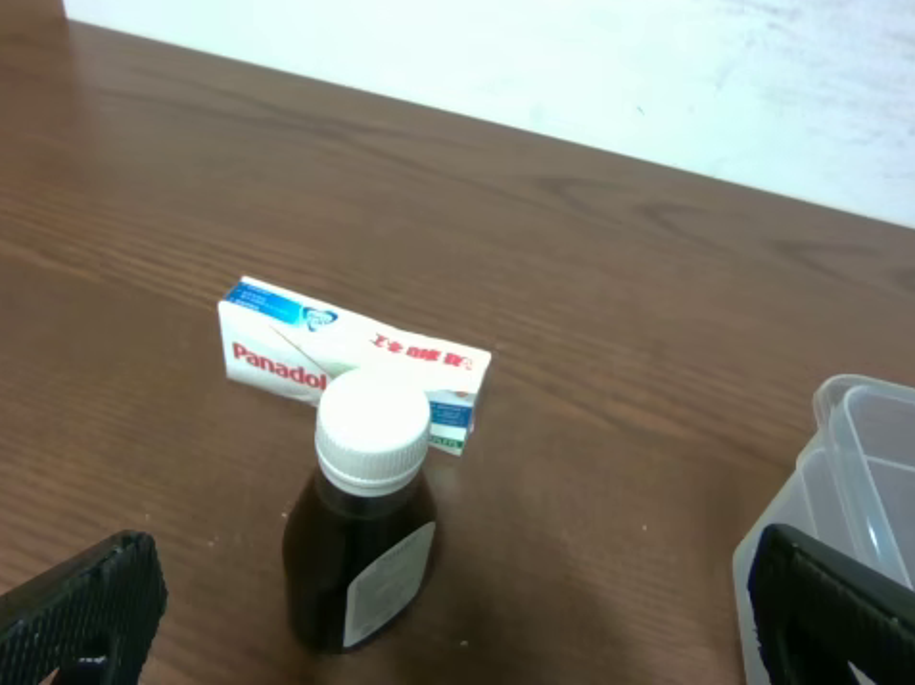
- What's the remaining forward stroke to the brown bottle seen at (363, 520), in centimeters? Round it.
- 6 centimeters in the pointing direction.
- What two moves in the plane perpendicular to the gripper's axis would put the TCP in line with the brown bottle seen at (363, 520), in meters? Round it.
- Move 0.02 meters to the left and 0.05 meters down.
